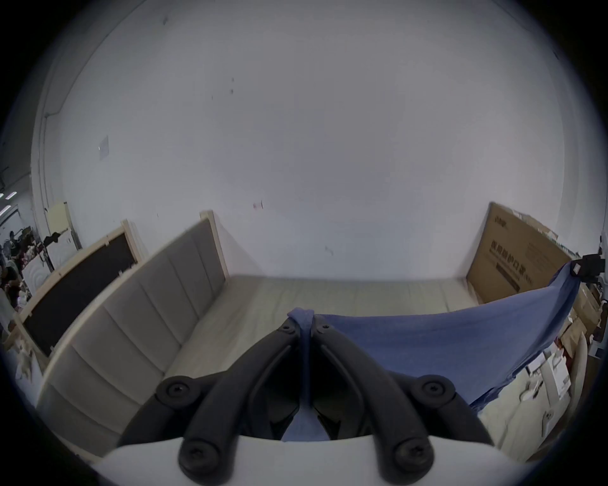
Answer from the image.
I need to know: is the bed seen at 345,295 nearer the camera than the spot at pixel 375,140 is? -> no
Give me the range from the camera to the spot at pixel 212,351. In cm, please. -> Roughly 53.8 centimetres from the viewpoint.
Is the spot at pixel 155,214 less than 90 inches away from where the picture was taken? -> yes
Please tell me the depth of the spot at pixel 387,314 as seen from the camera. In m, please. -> Its depth is about 0.684 metres.
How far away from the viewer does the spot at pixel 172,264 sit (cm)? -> Maybe 54.8 centimetres.
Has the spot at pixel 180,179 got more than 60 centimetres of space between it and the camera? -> yes
